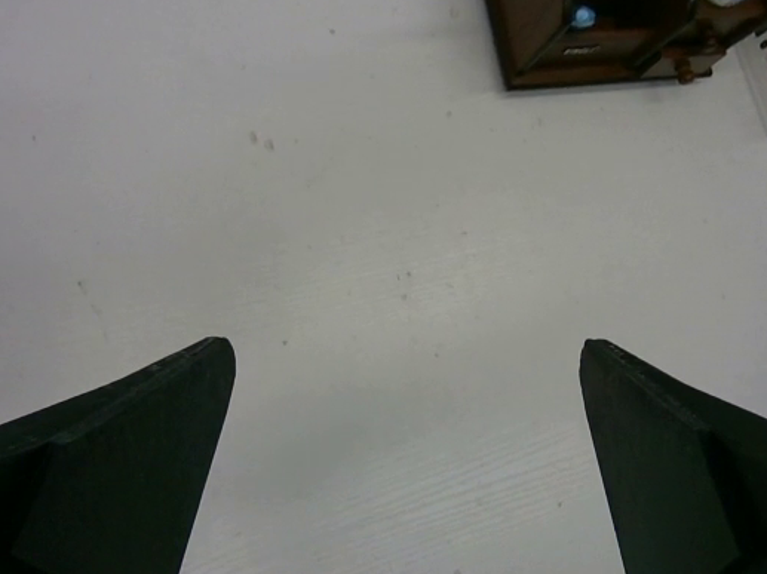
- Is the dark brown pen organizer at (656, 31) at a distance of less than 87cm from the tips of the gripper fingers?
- Yep.
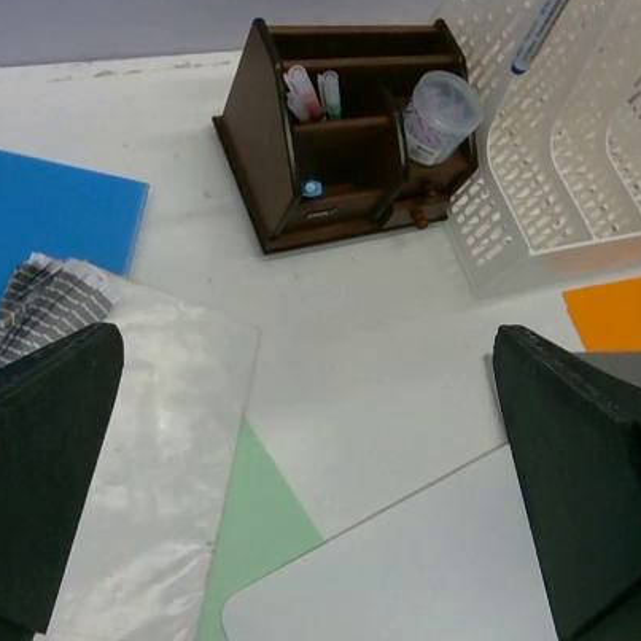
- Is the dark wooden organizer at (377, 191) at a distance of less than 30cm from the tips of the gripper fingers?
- Nope.
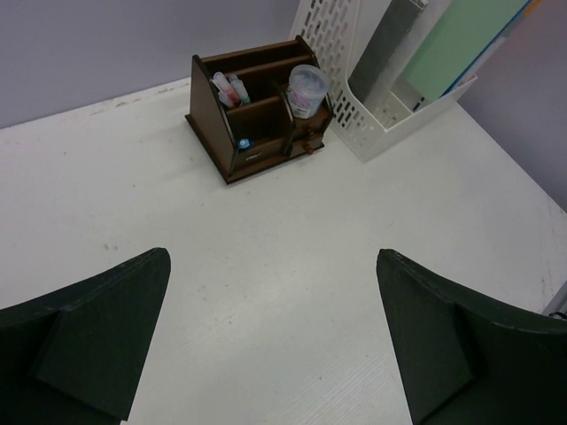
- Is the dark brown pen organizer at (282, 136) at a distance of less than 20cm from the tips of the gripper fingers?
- Nope.
